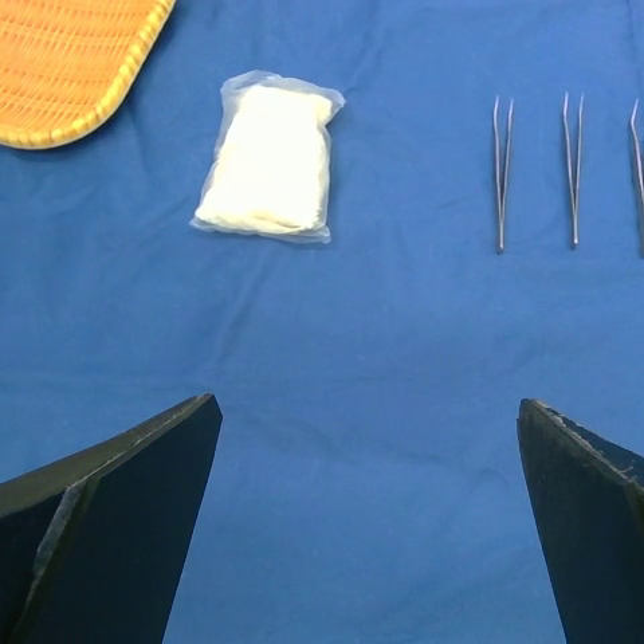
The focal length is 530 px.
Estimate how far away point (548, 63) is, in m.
0.397
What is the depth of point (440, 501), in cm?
30.8
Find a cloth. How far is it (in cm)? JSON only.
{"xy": [369, 361], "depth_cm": 33.2}
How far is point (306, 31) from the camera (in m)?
0.404
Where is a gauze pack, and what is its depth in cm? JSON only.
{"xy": [266, 188], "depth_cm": 33.9}
